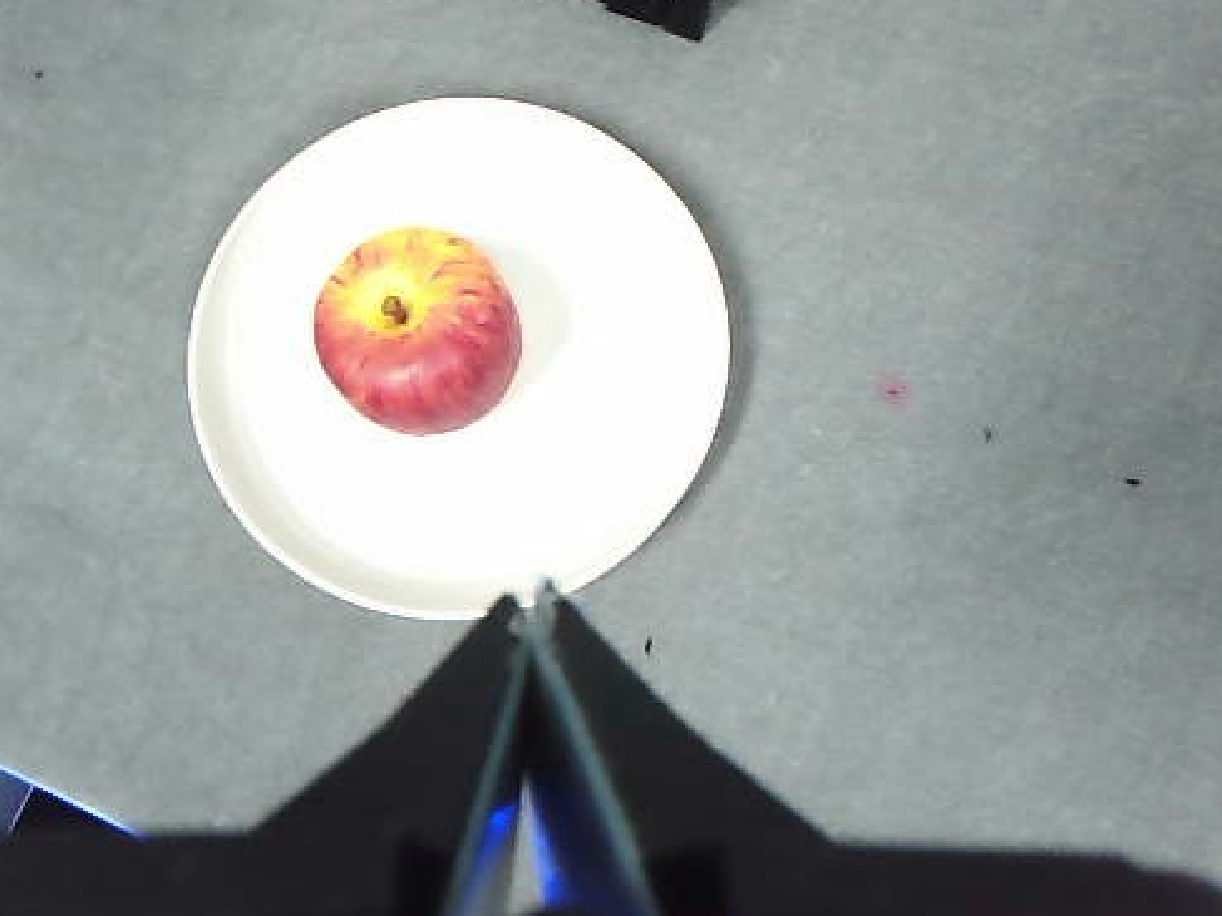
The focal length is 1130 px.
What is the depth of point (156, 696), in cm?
42.1
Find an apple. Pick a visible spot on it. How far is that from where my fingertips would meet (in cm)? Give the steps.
Where the fingertips would meet: pixel (543, 618), depth: about 13.4 cm
Apple: pixel (417, 330), depth: about 38.4 cm
Ahead = object depth - fingertip depth = 38.4 - 13.4 = 25.0 cm
Right of the fingertips: about -4.3 cm
Down from the fingertips: about -5.0 cm
Total distance = sqrt(ahead^2 + right^2 + down^2) = sqrt(25.0^2 + (-4.3)^2 + (-5.0)^2) = 25.9 cm
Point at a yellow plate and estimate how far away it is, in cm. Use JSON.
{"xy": [626, 432], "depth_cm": 43.4}
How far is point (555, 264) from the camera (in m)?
0.450
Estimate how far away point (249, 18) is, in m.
0.488
